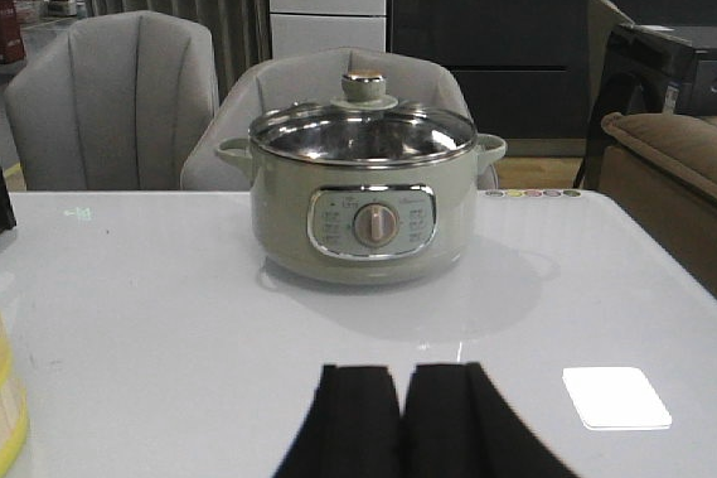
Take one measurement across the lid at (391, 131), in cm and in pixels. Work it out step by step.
Actual size ≈ 23.5 cm
Endpoints: (252, 125), (475, 136)
Apparent size = √((475 − 252)² + (136 − 125)²) = 223 px
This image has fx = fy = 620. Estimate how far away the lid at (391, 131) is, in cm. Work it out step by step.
Distance from the camera = focal length × actual size ÷ apparent size = 620 × 23.5 ÷ 223 = 65.3 cm
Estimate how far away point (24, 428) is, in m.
0.433
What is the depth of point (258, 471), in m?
0.416
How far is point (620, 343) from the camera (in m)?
0.559
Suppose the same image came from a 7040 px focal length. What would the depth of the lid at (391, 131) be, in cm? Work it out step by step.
Distance from the camera = focal length × actual size ÷ apparent size = 7040 × 23.5 ÷ 223 = 741.9 cm
